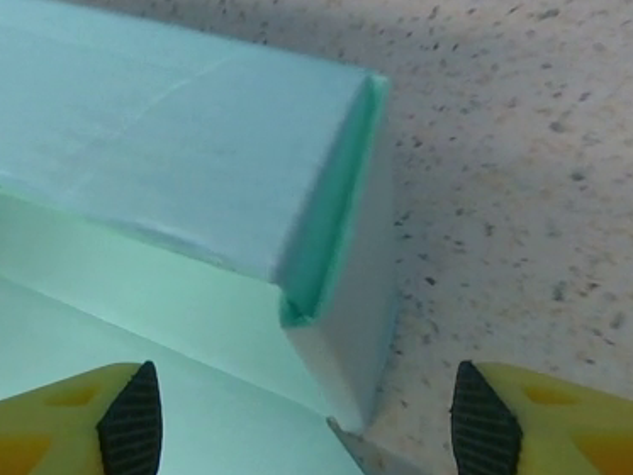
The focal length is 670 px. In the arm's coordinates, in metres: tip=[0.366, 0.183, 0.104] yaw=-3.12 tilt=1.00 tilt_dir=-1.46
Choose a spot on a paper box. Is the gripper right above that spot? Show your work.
Paper box: at (121, 189)
Where the gripper would land: (357, 460)
Offset right in the image ≈ -0.024 m
Offset up in the image ≈ 0.028 m
Image right, in the arm's axes = (cos(yaw), sin(yaw)) = (cos(-3.12), sin(-3.12)) = (-1.000, -0.022)
Image up, in the arm's axes = (-sin(yaw), cos(yaw)) = (0.022, -1.000)
Move = offset right × image right + offset up × image up = -0.024 × (-1.000, -0.022) + 0.028 × (0.022, -1.000) = (0.025, -0.027) m
Target = tip + move = (0.366, 0.183) + (0.025, -0.027) = (0.391, 0.156) m
Length of the move = √(0.025² + (-0.027)²) = 0.037 m
Lined up (within 0.02 m)? 0.037 ≥ 0.02, so no
